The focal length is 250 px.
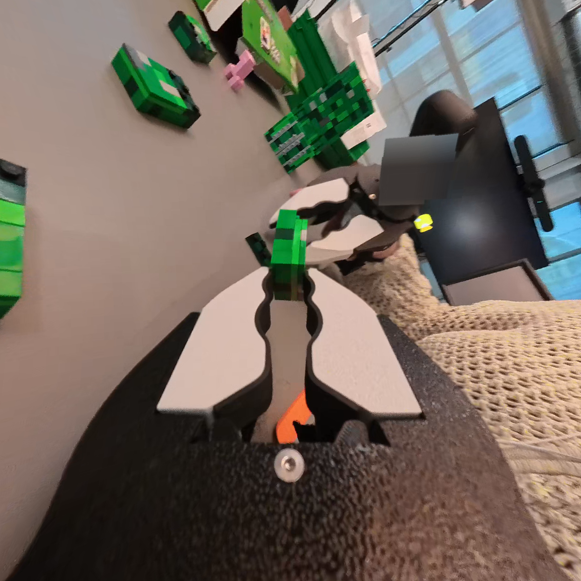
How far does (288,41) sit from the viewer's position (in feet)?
1.52

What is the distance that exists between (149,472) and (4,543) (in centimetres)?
5.7

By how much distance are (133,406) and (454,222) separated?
3149mm

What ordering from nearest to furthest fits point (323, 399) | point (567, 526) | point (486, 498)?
1. point (486, 498)
2. point (323, 399)
3. point (567, 526)

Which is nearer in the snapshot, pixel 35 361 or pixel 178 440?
pixel 178 440

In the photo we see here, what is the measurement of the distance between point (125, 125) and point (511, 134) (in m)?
4.63

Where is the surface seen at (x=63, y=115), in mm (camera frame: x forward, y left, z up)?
(121, 110, 85)

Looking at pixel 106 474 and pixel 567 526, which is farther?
pixel 567 526

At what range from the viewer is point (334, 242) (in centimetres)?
22.9

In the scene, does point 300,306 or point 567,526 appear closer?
point 567,526

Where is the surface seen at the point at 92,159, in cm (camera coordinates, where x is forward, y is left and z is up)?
(12.5, 9.9, 6.5)

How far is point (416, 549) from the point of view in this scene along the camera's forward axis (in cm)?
4.0

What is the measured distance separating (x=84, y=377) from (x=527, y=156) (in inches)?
128.22

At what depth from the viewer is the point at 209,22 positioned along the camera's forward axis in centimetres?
33.1

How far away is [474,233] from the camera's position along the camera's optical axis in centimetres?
260.8

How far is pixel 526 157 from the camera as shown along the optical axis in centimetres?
224.7

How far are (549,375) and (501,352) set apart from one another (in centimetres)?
3.9

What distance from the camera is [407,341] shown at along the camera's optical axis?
8.4cm

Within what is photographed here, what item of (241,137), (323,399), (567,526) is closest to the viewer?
(323,399)

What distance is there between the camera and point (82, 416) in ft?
0.28

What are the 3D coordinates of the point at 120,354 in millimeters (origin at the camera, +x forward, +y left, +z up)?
(103, 70, -26)

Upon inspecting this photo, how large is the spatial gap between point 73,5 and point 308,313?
23.8 centimetres

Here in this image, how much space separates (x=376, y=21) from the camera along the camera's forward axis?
3251 millimetres
